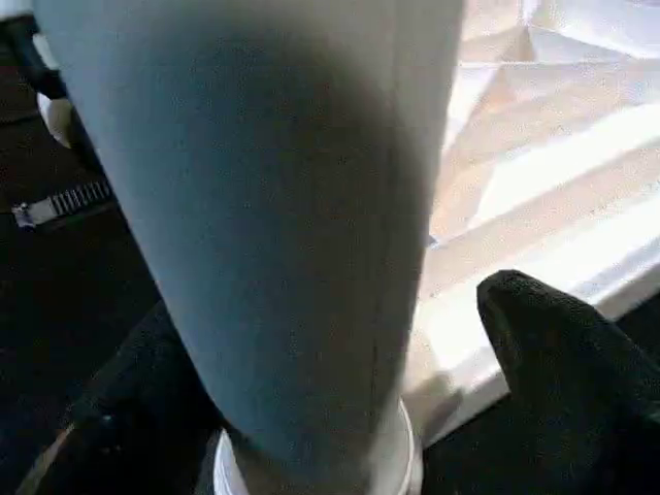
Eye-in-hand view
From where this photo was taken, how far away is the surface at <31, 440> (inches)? 6.6 inches
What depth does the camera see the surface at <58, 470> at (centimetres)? 5.2 centimetres
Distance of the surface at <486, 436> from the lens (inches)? 6.3 inches
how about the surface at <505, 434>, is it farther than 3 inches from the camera Yes
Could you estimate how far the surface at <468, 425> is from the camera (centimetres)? 16.4 centimetres
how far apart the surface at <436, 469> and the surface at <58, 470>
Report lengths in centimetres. 13.6 centimetres
